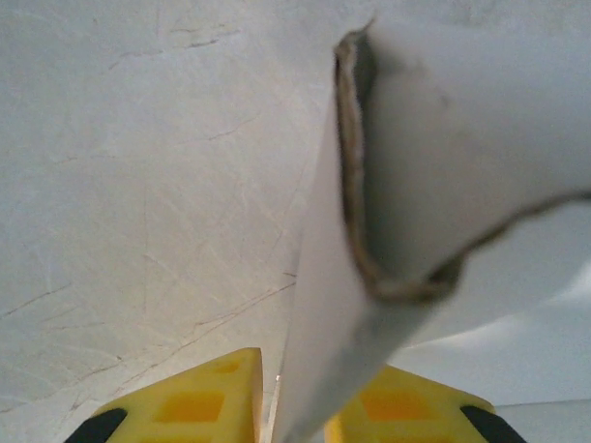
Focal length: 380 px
[request] Work out how far point column 70, row 51 is from the camera's viewpoint. Measure in inches.
[reply] 3.9
[request] Which has more distance from the camera: point column 509, row 37 or point column 421, row 251?
[reply] point column 509, row 37
[request] Length of the straight line joining point column 576, row 129 and point column 331, row 284 (inches)?
[reply] 4.9
[request] Please identify which of point column 576, row 129 and point column 280, row 305 is nearest the camera.
[reply] point column 280, row 305
[request] Please tell me the depth of point column 331, row 284 as seen from the camera. Measure in inches.
[reply] 4.5
